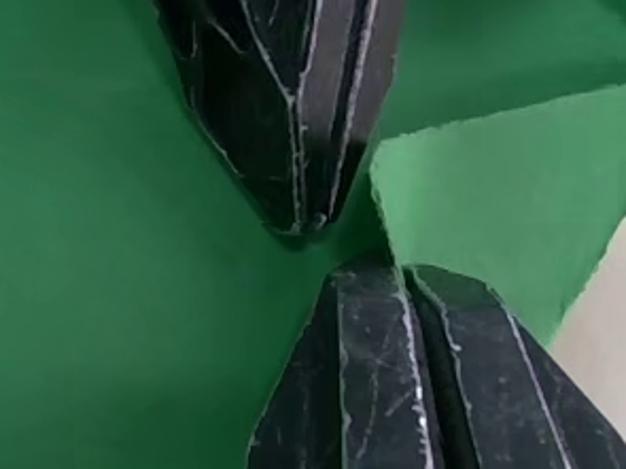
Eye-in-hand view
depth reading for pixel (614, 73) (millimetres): 124
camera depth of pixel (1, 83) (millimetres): 96
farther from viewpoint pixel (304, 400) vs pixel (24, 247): pixel (24, 247)
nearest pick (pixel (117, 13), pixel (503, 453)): pixel (503, 453)
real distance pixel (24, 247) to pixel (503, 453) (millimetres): 56
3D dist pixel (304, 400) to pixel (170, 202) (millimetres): 39
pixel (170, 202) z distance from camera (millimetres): 101
